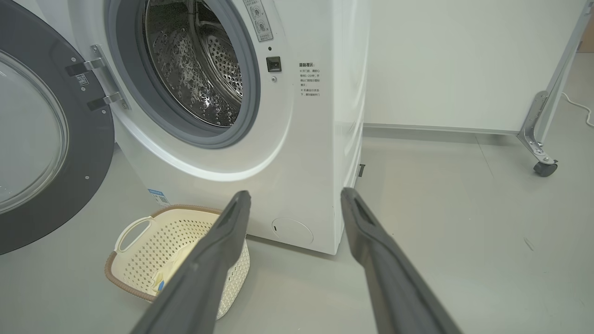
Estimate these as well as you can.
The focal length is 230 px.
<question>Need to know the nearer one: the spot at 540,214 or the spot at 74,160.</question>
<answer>The spot at 74,160.</answer>
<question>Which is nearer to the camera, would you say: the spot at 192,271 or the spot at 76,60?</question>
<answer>The spot at 192,271.</answer>
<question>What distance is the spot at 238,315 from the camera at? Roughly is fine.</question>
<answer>About 50 centimeters.</answer>
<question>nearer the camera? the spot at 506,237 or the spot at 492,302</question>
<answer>The spot at 492,302.</answer>
